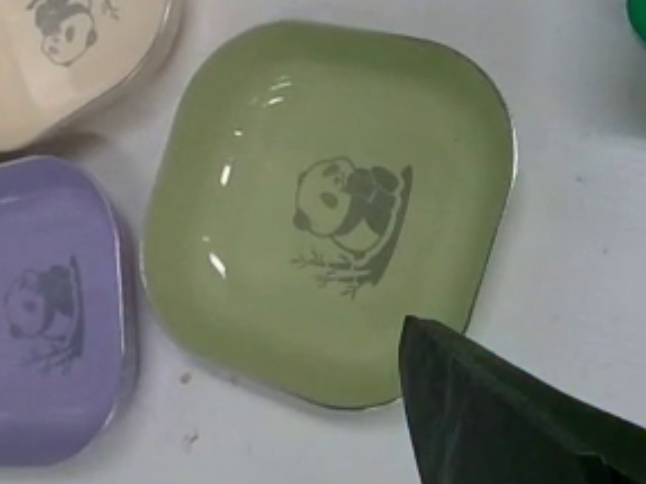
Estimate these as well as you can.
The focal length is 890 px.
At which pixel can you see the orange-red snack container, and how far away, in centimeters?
The camera can't see the orange-red snack container from here.
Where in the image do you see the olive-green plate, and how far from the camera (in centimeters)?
x=329, y=214, 38.0 cm
